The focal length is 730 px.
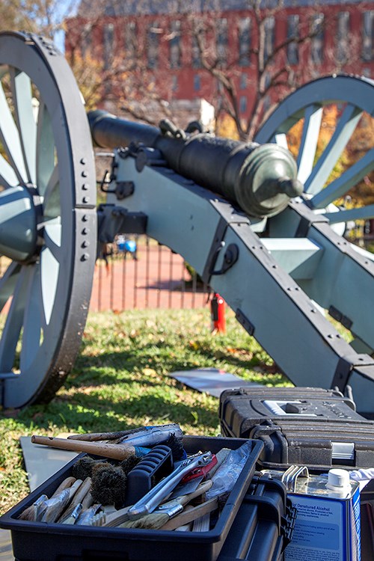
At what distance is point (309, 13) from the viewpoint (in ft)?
64.9

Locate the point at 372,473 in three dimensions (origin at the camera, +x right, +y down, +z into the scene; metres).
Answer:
(0.57, 0.59, 2.21)

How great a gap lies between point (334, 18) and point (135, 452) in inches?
743

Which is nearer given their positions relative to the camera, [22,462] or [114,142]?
[22,462]

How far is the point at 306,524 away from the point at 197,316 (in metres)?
6.34

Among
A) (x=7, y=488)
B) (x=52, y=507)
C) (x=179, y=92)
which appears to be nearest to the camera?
(x=52, y=507)

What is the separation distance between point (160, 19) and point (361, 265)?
1847 cm

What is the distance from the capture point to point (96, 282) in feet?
45.1

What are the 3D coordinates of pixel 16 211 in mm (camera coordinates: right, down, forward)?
(-1005, -407, 4281)

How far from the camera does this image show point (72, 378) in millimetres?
5371

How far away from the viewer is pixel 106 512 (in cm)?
164

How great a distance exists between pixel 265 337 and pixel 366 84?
7.26 feet

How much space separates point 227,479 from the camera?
5.94 feet

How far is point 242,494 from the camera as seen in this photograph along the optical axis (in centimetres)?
175

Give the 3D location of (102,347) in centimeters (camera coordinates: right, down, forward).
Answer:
(-75, 59, 646)

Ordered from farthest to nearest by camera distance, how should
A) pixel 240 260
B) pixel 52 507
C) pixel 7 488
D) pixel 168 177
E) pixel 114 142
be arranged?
pixel 114 142, pixel 168 177, pixel 240 260, pixel 7 488, pixel 52 507

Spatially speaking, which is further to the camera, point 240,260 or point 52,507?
point 240,260

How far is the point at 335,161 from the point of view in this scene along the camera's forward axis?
18.0 ft

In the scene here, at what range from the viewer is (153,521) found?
1521 millimetres

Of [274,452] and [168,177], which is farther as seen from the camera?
[168,177]

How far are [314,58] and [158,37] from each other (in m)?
5.13

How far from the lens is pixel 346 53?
20344 mm

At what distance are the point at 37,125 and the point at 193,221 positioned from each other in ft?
3.64
